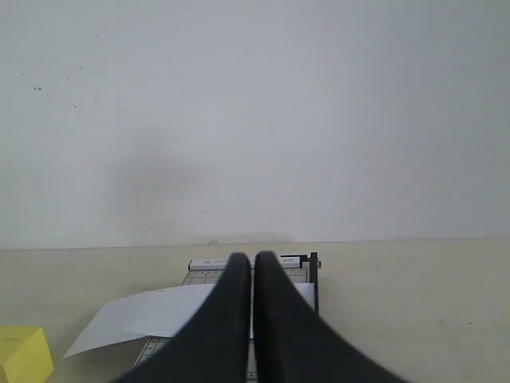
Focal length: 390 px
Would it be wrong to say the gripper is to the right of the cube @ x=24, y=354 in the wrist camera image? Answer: no
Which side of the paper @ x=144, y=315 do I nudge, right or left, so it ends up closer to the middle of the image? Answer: left
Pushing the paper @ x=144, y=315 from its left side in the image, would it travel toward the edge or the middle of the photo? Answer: the middle
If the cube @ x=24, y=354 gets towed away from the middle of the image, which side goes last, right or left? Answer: right
